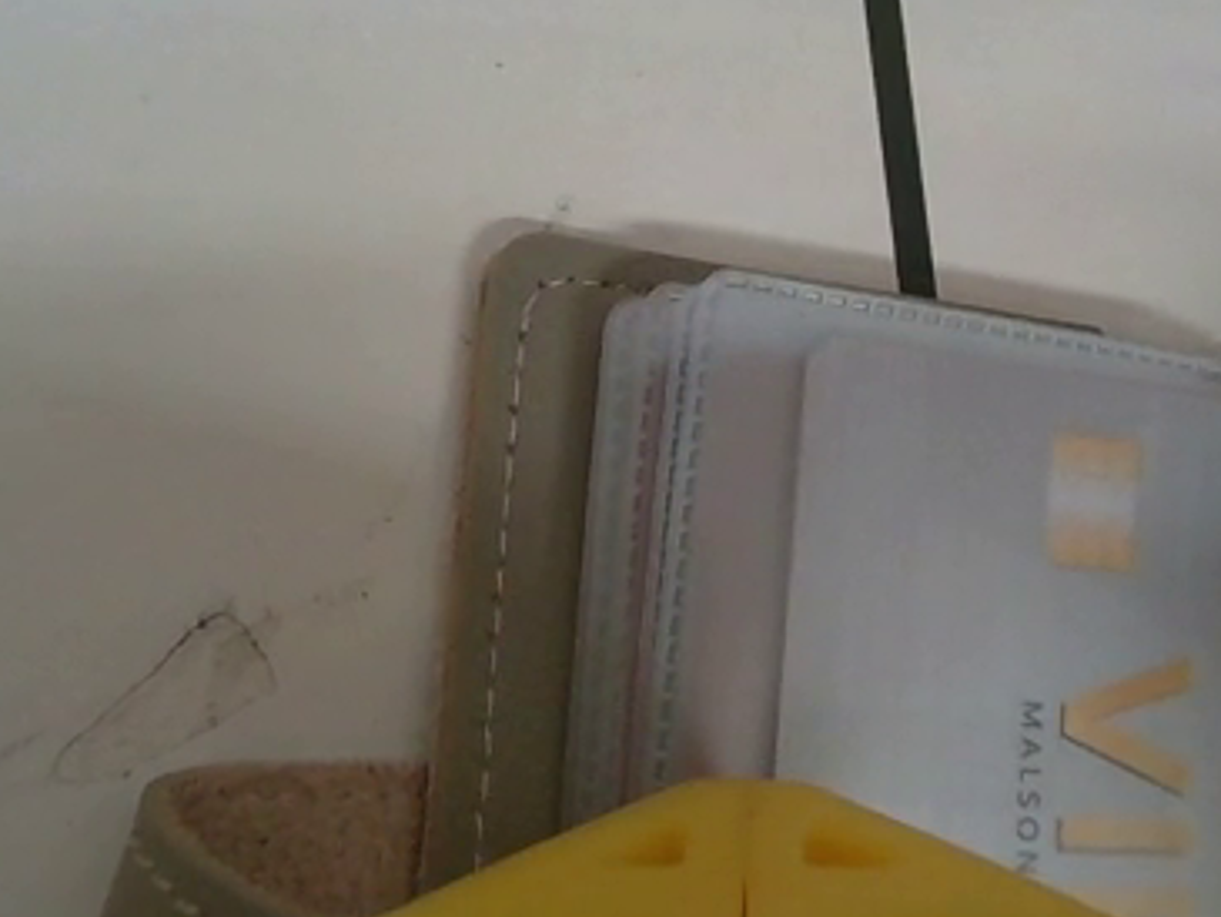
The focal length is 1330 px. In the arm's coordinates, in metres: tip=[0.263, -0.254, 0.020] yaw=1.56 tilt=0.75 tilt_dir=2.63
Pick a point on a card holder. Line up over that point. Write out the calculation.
Card holder: at (520, 527)
Going straight down, the gripper lands at: (677, 821)
Error right in the image ≈ -0.014 m
Error up in the image ≈ 0.023 m
Image right, in the arm's axes = (cos(yaw), sin(yaw)) = (cos(1.56), sin(1.56)) = (0.011, 1.000)
Image up, in the arm's axes = (-sin(yaw), cos(yaw)) = (-1.000, 0.011)
Move = error right × image right + error up × image up = -0.014 × (0.011, 1.000) + 0.023 × (-1.000, 0.011) = (-0.023, -0.014) m
Goal = tip + move = (0.263, -0.254) + (-0.023, -0.014) = (0.240, -0.268) m
Distance to move = √((-0.023)² + (-0.014)²) = 0.027 m
Lined up to begin with (within 0.02 m)? 0.027 ≥ 0.02, so no
